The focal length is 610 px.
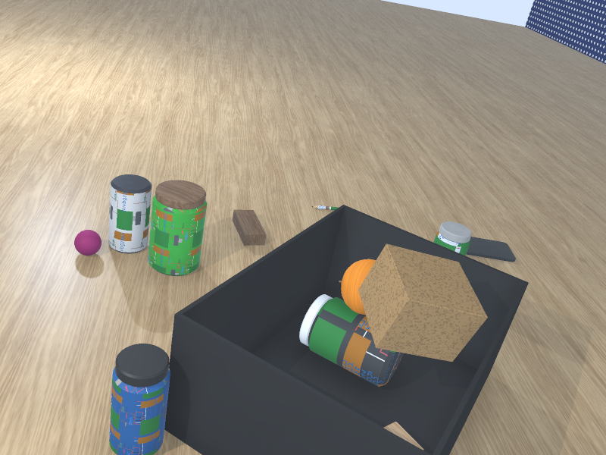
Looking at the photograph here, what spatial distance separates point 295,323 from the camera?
0.948 m

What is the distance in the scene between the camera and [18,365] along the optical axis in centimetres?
76.8

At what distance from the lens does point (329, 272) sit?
1017 millimetres

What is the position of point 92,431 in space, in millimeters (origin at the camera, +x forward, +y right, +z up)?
(702, -243, -236)

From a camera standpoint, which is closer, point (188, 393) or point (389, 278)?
point (188, 393)

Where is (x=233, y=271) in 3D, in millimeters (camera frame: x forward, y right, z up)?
(1051, -120, -75)

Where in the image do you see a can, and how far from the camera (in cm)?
(129, 213), 99.6 cm

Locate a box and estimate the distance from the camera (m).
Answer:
(420, 304), 0.688 m

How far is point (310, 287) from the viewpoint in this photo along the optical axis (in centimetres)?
96.8

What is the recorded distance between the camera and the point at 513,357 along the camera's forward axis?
0.981 metres

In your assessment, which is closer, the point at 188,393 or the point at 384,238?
the point at 188,393

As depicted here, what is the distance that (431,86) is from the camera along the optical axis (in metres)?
2.585

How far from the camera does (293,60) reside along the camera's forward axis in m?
2.530

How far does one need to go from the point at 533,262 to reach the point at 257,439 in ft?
2.830

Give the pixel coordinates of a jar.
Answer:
[347,340]

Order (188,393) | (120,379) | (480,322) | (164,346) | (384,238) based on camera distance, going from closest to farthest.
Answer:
(120,379)
(188,393)
(480,322)
(164,346)
(384,238)

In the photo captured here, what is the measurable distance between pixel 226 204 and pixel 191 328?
0.648 m

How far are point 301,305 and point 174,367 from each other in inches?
12.66

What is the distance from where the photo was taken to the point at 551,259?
52.10 inches

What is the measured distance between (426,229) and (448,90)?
4.611ft
